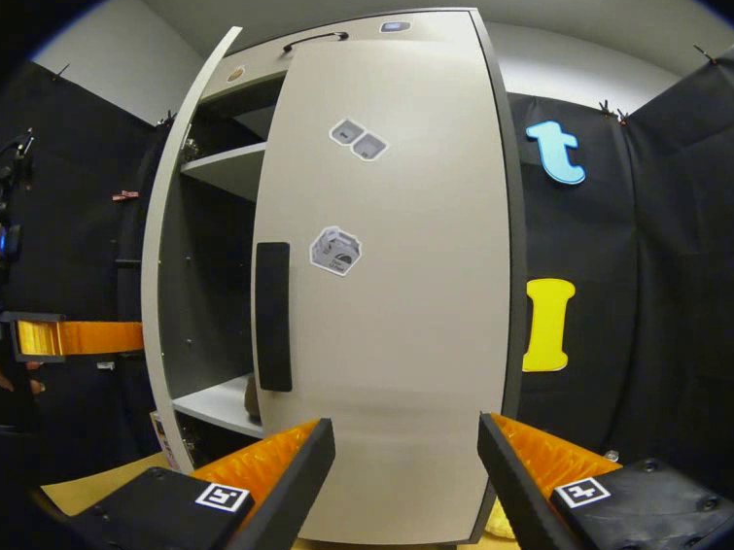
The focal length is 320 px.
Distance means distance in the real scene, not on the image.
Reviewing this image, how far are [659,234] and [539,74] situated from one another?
929 millimetres

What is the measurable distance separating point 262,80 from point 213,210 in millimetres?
298

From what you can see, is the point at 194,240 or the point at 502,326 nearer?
the point at 502,326

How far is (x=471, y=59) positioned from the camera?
28.1 centimetres

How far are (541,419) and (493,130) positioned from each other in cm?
93.3

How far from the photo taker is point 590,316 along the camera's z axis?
766 millimetres

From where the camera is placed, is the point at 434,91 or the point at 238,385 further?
the point at 238,385

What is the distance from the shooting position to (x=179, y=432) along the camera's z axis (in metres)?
0.391

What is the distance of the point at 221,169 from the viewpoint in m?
0.486

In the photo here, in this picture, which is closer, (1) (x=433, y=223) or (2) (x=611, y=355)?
(1) (x=433, y=223)

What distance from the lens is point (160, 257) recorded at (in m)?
0.422

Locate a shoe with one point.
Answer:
(253,398)

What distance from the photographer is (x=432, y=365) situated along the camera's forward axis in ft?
0.821

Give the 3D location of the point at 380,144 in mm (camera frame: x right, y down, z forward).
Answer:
(10, -142, 274)

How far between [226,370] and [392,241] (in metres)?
0.505

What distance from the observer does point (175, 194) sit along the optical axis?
450 mm

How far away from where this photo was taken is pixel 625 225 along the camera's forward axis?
768 mm

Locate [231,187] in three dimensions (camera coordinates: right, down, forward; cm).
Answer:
(-28.2, -20.5, 57.7)
